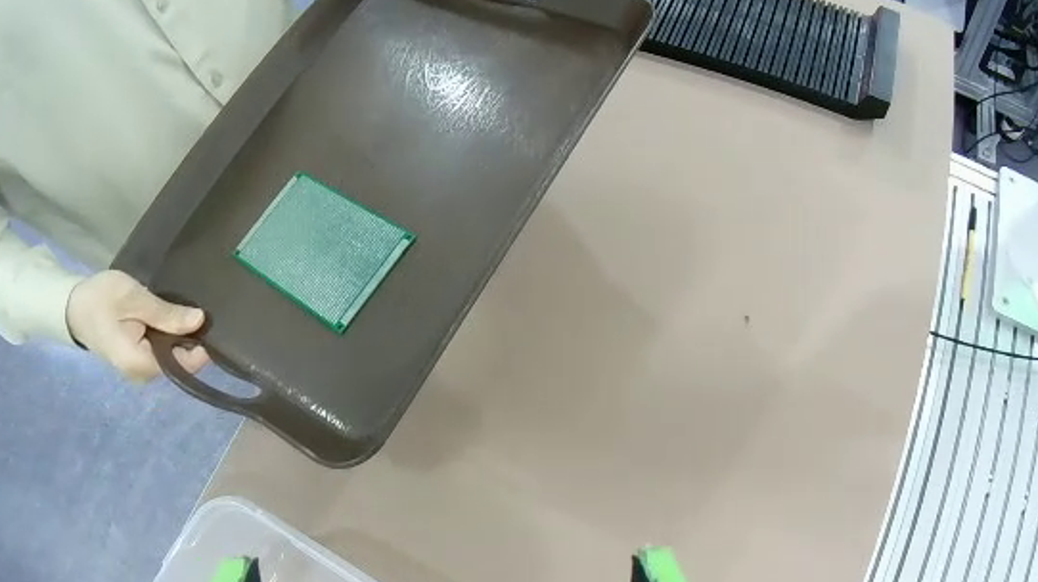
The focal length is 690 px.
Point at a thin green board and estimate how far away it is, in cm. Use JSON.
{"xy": [320, 246], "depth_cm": 51.7}
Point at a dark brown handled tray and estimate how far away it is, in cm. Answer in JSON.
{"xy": [431, 96], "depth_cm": 54.0}
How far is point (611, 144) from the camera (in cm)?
70.7
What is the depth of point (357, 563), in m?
0.590
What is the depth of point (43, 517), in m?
1.642
